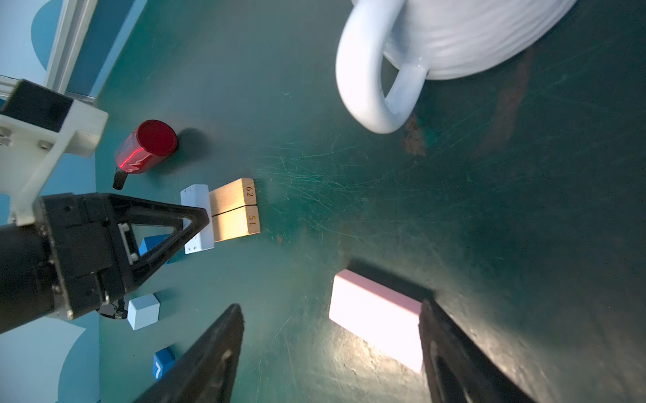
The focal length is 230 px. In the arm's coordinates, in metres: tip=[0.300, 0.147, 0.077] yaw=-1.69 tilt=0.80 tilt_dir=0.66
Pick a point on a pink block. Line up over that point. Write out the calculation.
Pink block: pixel (375, 319)
Going straight down, the gripper lands at: (382, 272)
Offset right in the image ≈ 0.001 m
Offset up in the image ≈ -0.023 m
Image right, in the arm's axes = (cos(yaw), sin(yaw)) = (cos(-1.69), sin(-1.69)) = (-0.119, -0.993)
Image up, in the arm's axes = (-sin(yaw), cos(yaw)) = (0.993, -0.119)
Move = offset right · image right + offset up · image up = 0.001 · (-0.119, -0.993) + (-0.023) · (0.993, -0.119) = (-0.023, 0.002) m
Target = tip + move = (0.300, 0.147) + (-0.023, 0.002) = (0.277, 0.149) m
Distance to move = √((-0.023)² + 0.002²) = 0.023 m
Lined up before moving (within 0.02 m)? 0.023 ≥ 0.02, so no
